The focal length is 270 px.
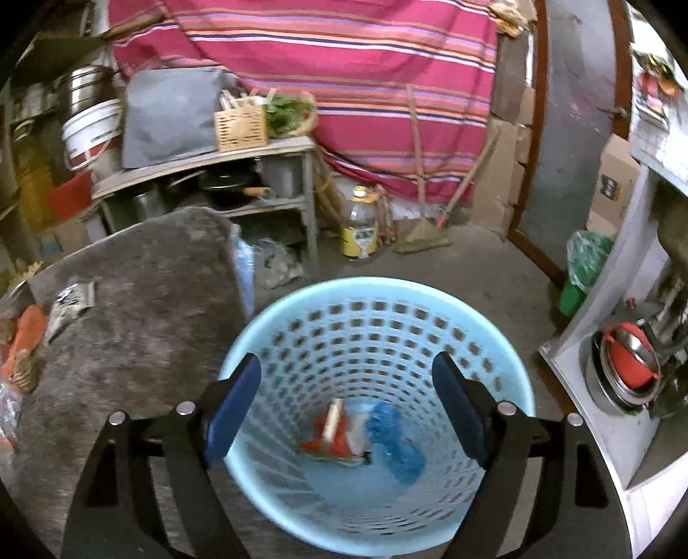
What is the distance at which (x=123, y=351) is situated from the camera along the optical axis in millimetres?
196

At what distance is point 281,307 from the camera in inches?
9.46

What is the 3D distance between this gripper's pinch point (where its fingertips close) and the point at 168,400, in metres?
0.155

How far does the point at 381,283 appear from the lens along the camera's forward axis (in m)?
0.274

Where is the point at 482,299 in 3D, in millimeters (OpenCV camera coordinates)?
(577, 70, 1009)

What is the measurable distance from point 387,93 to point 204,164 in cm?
85.7

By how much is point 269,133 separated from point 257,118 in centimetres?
11.7

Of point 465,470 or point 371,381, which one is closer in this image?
point 465,470

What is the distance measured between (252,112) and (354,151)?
0.597m

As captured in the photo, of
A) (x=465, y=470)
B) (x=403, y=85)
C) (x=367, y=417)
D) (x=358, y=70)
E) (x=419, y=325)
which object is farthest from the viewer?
(x=403, y=85)

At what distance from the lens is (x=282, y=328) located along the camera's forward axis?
24.4cm

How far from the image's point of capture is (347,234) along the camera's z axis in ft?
3.542

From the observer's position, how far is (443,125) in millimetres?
1100

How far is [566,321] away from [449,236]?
785mm

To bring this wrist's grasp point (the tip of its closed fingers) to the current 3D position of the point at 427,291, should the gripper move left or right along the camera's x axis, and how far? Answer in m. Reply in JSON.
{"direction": "right", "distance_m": 0.084}

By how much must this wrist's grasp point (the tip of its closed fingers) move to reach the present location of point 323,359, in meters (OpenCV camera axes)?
(-0.027, 0.057, 0.183)

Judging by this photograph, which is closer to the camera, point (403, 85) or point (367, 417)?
point (367, 417)

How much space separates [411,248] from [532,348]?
0.719 meters

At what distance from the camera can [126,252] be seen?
0.340m

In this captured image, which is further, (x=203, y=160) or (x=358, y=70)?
(x=358, y=70)

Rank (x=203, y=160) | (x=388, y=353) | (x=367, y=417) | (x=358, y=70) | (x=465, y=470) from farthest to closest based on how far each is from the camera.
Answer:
(x=358, y=70)
(x=203, y=160)
(x=367, y=417)
(x=388, y=353)
(x=465, y=470)

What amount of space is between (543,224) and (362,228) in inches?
39.57

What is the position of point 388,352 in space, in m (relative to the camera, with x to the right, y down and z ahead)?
(0.056, 0.089, 0.325)

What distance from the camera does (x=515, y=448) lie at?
0.165 ft

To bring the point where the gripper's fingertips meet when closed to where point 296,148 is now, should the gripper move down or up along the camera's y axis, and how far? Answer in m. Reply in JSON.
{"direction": "up", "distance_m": 0.414}

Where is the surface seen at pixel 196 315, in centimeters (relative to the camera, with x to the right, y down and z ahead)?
(-15.1, 3.3, 23.7)

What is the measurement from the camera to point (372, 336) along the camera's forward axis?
1.029 ft
